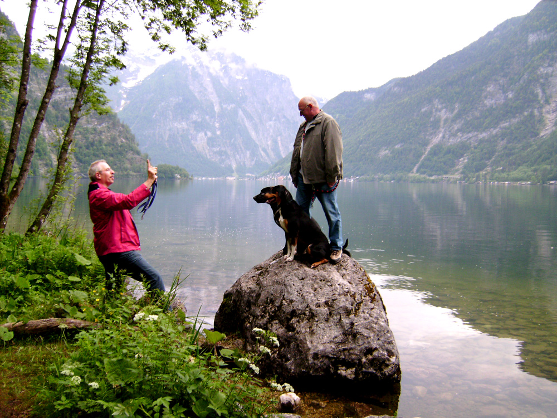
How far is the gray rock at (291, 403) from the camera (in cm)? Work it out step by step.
Endpoints: (279, 402), (300, 402)
True span ~ 26.7 cm
Apparent span = 300 - 279 = 21 px
Focal length ~ 390 px
Distance from the camera = focal length * true span / apparent span = 390 * 26.7 / 21 = 495.9 cm
